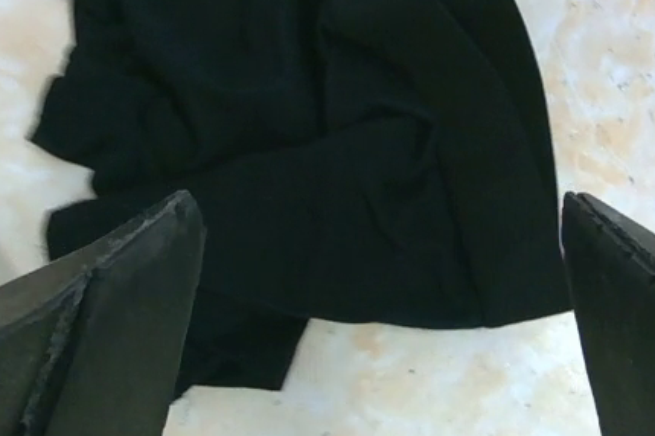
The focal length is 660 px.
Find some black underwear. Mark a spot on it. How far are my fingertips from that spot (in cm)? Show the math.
Where the fingertips would meet: at (381, 212), depth ≈ 14.9 cm
Black underwear: at (303, 98), depth ≈ 25.1 cm
Ahead = object depth − fingertip depth = 25.1 − 14.9 = 10.2 cm
Right of the fingertips ≈ -2.9 cm
Down from the fingertips ≈ -3.0 cm
Distance = √(ahead² + right² + down²) = √(10.2² + (-2.9)² + (-3.0)²) = 11.0 cm
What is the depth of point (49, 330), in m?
0.080
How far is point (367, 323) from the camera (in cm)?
26.1
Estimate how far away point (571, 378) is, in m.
0.264
